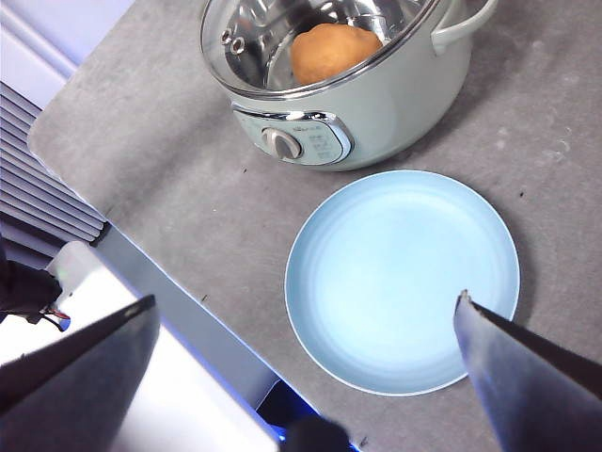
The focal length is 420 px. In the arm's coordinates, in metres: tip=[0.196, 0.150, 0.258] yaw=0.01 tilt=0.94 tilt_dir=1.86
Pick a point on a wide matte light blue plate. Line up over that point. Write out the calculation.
Wide matte light blue plate: pixel (383, 258)
Going straight down, the gripper lands at: (414, 404)
Offset right in the picture: about -0.012 m
Offset up in the picture: about 0.123 m
Picture right, in the arm's axes = (cos(yaw), sin(yaw)) = (cos(0.01), sin(0.01)) = (1.000, 0.010)
Picture up, in the arm's axes = (-sin(yaw), cos(yaw)) = (-0.010, 1.000)
Move = offset right * picture right + offset up * picture up = -0.012 * (1.000, 0.010) + 0.123 * (-0.010, 1.000) = (-0.013, 0.123) m
Goal = tip + move = (0.196, 0.150) + (-0.013, 0.123) = (0.183, 0.273) m
Length of the move = sqrt((-0.013)^2 + 0.123^2) = 0.124 m
Lined up before the move (within 0.02 m)? 0.124 >= 0.02, so no
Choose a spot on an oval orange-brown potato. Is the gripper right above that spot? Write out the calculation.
Oval orange-brown potato: pixel (324, 51)
Going straight down, the gripper lands at: (414, 404)
Offset right in the picture: about -0.032 m
Offset up in the picture: about 0.288 m
Picture right, in the arm's axes = (cos(yaw), sin(yaw)) = (cos(0.01), sin(0.01)) = (1.000, 0.010)
Picture up, in the arm's axes = (-sin(yaw), cos(yaw)) = (-0.010, 1.000)
Move = offset right * picture right + offset up * picture up = -0.032 * (1.000, 0.010) + 0.288 * (-0.010, 1.000) = (-0.035, 0.288) m
Goal = tip + move = (0.196, 0.150) + (-0.035, 0.288) = (0.161, 0.438) m
Length of the move = sqrt((-0.035)^2 + 0.288^2) = 0.290 m
Lined up (within 0.02 m)? 0.290 >= 0.02, so no
